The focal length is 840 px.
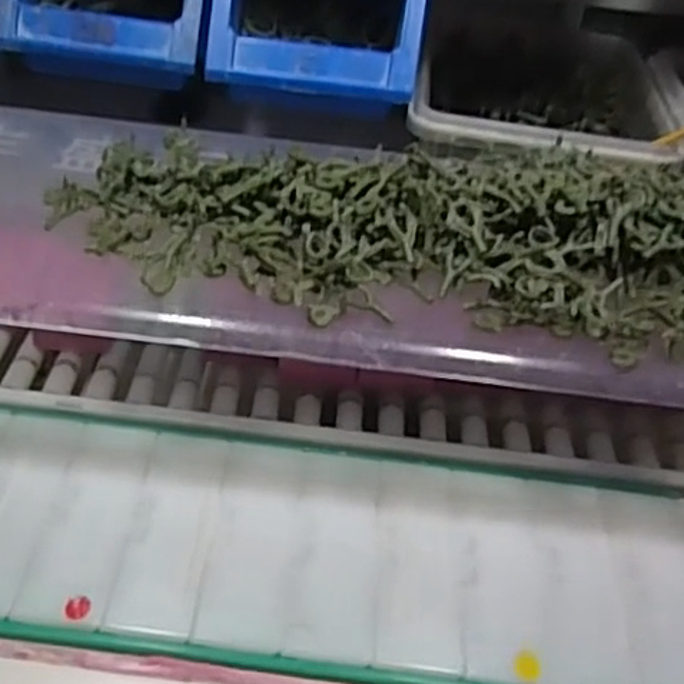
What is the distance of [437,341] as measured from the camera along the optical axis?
0.37 metres

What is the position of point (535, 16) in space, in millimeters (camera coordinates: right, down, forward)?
(141, -237, 618)

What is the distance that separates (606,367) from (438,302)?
0.254ft

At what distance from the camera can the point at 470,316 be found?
1.250ft

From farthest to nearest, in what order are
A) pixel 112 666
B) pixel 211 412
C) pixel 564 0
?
pixel 564 0
pixel 211 412
pixel 112 666

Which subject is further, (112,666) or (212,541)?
(212,541)

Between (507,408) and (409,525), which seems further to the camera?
(507,408)

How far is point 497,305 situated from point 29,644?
0.807 ft

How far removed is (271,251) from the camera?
0.39 m

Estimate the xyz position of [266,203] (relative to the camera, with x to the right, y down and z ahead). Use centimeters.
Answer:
(-3.6, -6.6, 39.9)

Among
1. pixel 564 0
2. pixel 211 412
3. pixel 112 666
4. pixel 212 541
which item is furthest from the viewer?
pixel 564 0

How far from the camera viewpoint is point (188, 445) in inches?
16.75

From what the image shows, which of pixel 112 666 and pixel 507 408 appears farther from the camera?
pixel 507 408

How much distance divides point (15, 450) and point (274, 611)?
152 mm

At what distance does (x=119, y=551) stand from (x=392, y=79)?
29.6 cm

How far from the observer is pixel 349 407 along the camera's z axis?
477 millimetres

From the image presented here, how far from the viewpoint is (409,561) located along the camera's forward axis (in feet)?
1.28

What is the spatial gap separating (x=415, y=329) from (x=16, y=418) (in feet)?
0.70

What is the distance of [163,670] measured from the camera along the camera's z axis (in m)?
0.35

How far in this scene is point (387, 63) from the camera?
18.94 inches

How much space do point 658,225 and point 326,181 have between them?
0.15 metres

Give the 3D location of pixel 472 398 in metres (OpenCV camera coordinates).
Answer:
(0.075, 0.032, 0.491)

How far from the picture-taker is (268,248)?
0.39 meters
